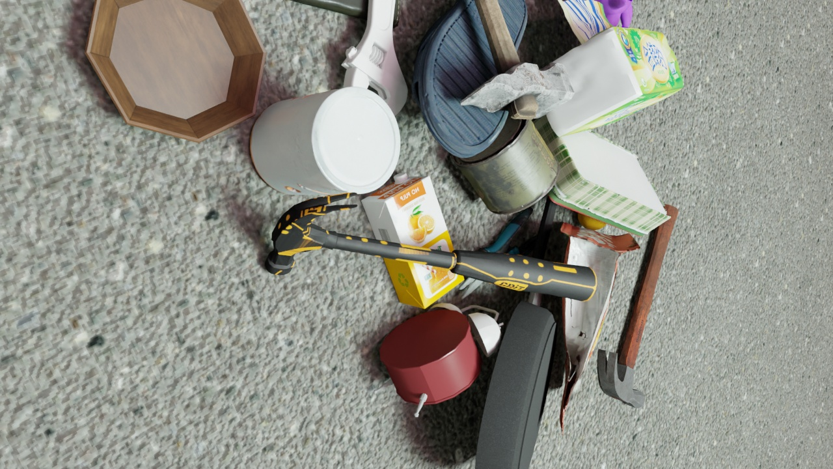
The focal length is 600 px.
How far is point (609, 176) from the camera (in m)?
0.706
